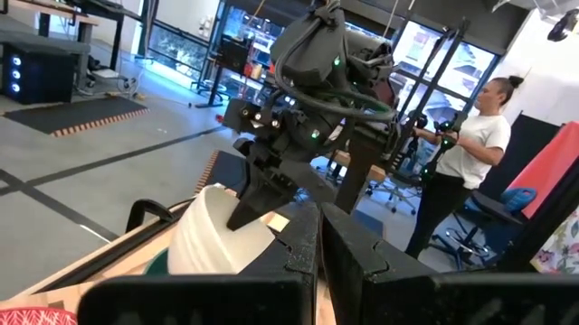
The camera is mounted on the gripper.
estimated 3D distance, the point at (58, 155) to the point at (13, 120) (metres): 0.61
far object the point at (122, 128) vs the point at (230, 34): point at (230, 34)
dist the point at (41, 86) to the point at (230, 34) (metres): 2.73
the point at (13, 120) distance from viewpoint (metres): 2.32
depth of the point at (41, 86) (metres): 2.67
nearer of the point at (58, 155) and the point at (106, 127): point at (58, 155)
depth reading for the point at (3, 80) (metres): 2.54
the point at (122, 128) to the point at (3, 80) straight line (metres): 0.98
